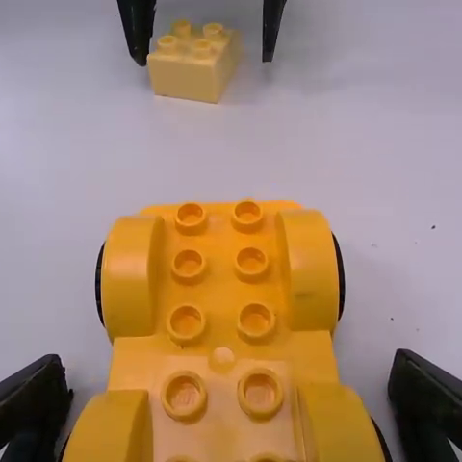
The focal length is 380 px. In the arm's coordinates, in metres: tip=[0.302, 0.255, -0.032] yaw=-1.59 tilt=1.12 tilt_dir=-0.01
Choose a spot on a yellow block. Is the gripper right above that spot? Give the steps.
Yellow block: at (192, 62)
Where the gripper would land: (228, 373)
Gap right in the picture: about -0.015 m
Gap up in the picture: about 0.132 m
Picture right, in the arm's axes = (cos(yaw), sin(yaw)) = (cos(-1.59), sin(-1.59)) = (-0.019, -1.000)
Picture up, in the arm's axes = (-sin(yaw), cos(yaw)) = (1.000, -0.019)
Move = gap right * picture right + gap up * picture up = -0.015 * (-0.019, -1.000) + 0.132 * (1.000, -0.019) = (0.132, 0.012) m
Target = tip + move = (0.302, 0.255) + (0.132, 0.012) = (0.434, 0.267) m
Distance to move = sqrt(0.132^2 + 0.012^2) = 0.133 m
Lined up (within 0.02 m)? 0.133 >= 0.02, so no
